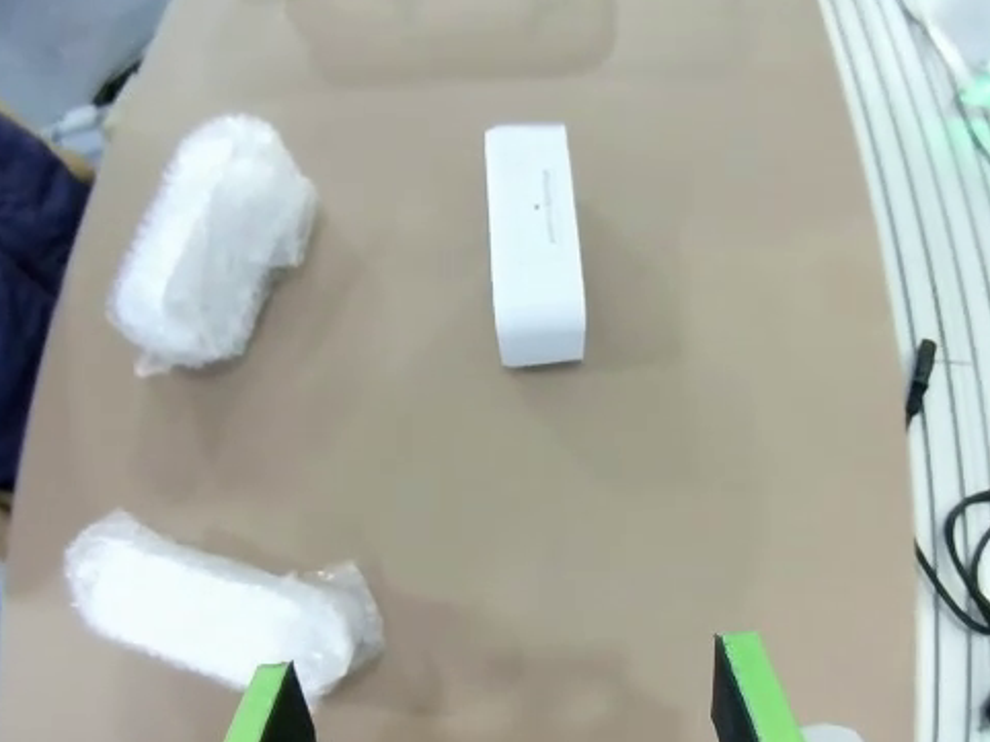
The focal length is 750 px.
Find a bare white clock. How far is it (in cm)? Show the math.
Location: (535, 241)
Edges: (490, 248), (578, 241)
Span in pixels = sqrt((578 - 490)^2 + (248 - 241)^2) = 88 px
Actual span: about 4.7 cm
Distance = focal length * actual span / span in pixels = 750 * 4.7 / 88 = 40.1 cm
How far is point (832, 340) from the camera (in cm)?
42.6
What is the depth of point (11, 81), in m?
1.909
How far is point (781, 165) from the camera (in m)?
0.462
